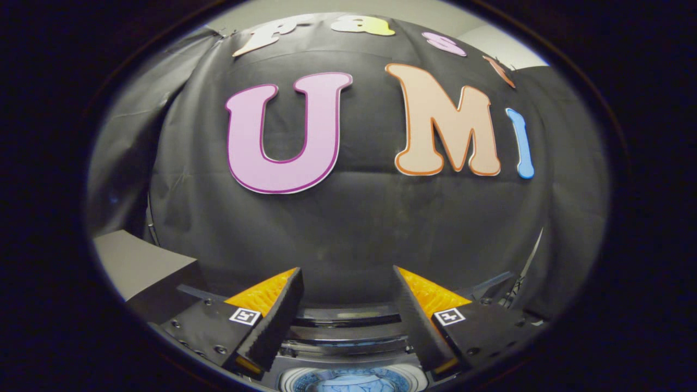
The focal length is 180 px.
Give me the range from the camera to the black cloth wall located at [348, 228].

345 mm from the camera.

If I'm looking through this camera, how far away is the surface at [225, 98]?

Roughly 290 mm from the viewpoint.

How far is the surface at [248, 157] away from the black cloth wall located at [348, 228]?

I'd say 272 mm.

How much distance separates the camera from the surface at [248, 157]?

Roughly 317 mm.

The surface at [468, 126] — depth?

It's roughly 320 mm from the lens.

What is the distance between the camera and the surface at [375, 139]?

Somewhere near 323 mm.

